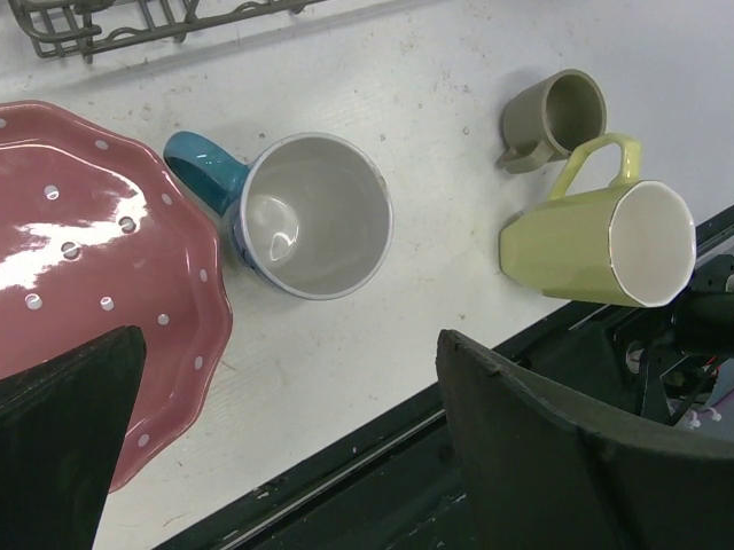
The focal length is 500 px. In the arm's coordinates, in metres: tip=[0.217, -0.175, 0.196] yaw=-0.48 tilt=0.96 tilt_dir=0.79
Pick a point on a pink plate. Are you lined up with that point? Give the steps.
Pink plate: pixel (20, 240)
Where the gripper would land, going straight down: (207, 315)
Gap right in the picture: about -0.091 m
Gap up in the picture: about 0.037 m
Picture right, in the arm's axes = (cos(yaw), sin(yaw)) = (cos(-0.48), sin(-0.48)) = (0.887, -0.462)
Picture up, in the arm's axes = (-sin(yaw), cos(yaw)) = (0.462, 0.887)
Move = gap right * picture right + gap up * picture up = -0.091 * (0.887, -0.462) + 0.037 * (0.462, 0.887) = (-0.064, 0.075) m
Goal = tip + move = (0.217, -0.175) + (-0.064, 0.075) = (0.153, -0.100) m
Distance to move = sqrt((-0.064)^2 + 0.075^2) = 0.099 m
Lined up (within 0.02 m)? 0.099 >= 0.02, so no
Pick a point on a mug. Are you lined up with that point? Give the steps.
Mug: pixel (600, 246)
Where the gripper would land, going straight down: (207, 315)
Gap right in the picture: about 0.240 m
Gap up in the picture: about 0.041 m
Picture right, in the arm's axes = (cos(yaw), sin(yaw)) = (cos(-0.48), sin(-0.48)) = (0.887, -0.462)
Picture up, in the arm's axes = (-sin(yaw), cos(yaw)) = (0.462, 0.887)
Move = gap right * picture right + gap up * picture up = 0.240 * (0.887, -0.462) + 0.041 * (0.462, 0.887) = (0.232, -0.075) m
Goal = tip + move = (0.217, -0.175) + (0.232, -0.075) = (0.449, -0.250) m
Distance to move = sqrt(0.232^2 + (-0.075)^2) = 0.244 m
Lined up (within 0.02 m)? 0.244 >= 0.02, so no
